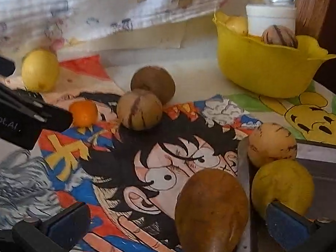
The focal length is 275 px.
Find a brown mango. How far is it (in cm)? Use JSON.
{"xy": [211, 219], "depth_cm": 17.0}
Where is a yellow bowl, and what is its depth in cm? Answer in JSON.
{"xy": [266, 68], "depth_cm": 37.7}
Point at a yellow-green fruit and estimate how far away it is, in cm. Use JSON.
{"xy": [283, 184], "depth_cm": 19.5}
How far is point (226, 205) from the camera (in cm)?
17.5
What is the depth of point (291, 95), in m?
0.416
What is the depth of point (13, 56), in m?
0.310
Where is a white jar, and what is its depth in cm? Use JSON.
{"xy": [271, 18], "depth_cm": 36.8}
